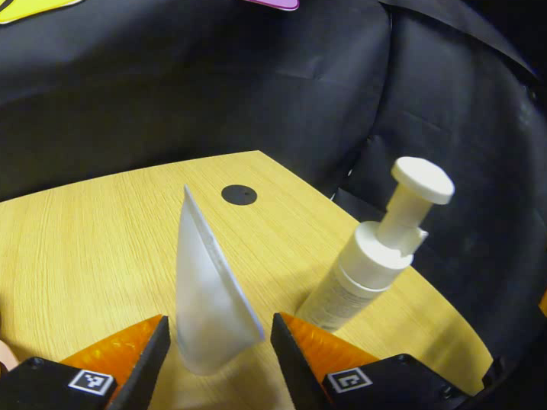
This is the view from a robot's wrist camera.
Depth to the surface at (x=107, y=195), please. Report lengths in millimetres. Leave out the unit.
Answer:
289
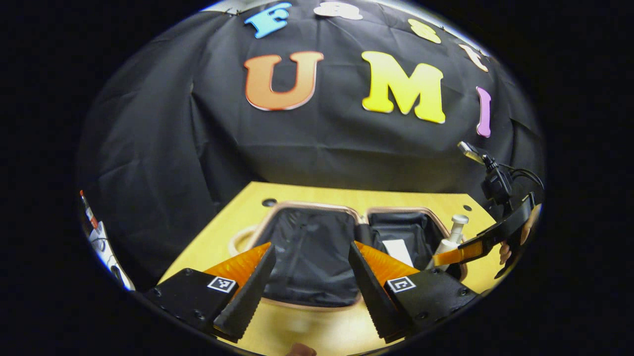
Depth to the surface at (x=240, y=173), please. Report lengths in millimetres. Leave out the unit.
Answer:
653
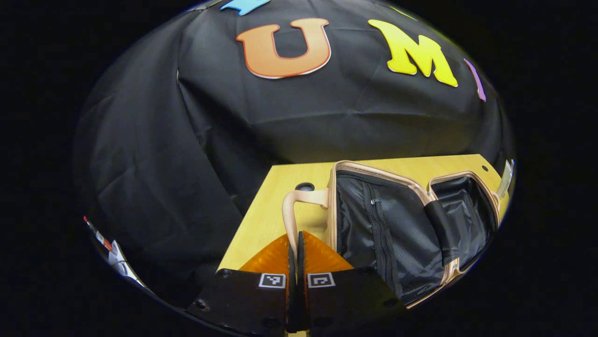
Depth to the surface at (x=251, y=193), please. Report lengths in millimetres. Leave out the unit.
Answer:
631
